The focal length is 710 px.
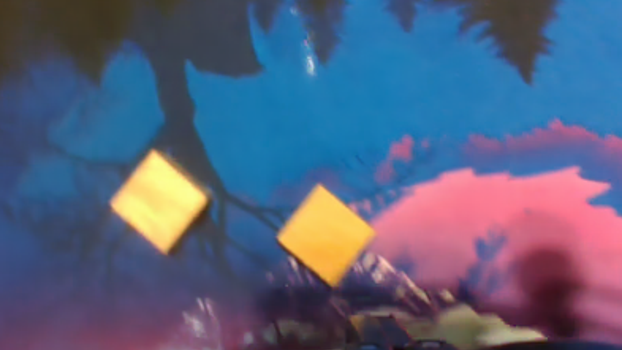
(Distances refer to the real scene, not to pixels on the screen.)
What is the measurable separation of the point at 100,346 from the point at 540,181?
21.4cm

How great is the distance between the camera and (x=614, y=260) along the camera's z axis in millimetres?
330

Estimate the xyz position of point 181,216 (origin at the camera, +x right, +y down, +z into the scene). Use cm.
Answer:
(-5.5, 1.7, 29.8)

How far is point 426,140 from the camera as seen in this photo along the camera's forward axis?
328 millimetres

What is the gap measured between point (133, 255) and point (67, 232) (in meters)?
0.03

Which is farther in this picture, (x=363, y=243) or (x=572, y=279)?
(x=572, y=279)

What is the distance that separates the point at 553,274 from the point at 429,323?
59mm

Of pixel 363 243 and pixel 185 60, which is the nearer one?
pixel 363 243

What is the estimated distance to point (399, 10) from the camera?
328mm

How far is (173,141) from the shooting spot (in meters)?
0.33

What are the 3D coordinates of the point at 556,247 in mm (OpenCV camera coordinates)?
(109, 32, 329)

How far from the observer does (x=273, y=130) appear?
328 millimetres

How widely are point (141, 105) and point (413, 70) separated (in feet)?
0.41

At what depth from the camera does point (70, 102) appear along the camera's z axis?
0.33m

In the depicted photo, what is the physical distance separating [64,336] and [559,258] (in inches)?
9.00

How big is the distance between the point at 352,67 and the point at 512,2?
2.99 inches

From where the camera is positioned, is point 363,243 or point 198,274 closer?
point 363,243

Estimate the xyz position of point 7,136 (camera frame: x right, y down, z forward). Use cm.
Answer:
(-14.3, -1.8, 32.7)

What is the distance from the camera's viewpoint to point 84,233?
328 mm

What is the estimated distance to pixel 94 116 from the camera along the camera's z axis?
32.7 centimetres

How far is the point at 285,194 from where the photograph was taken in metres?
0.33
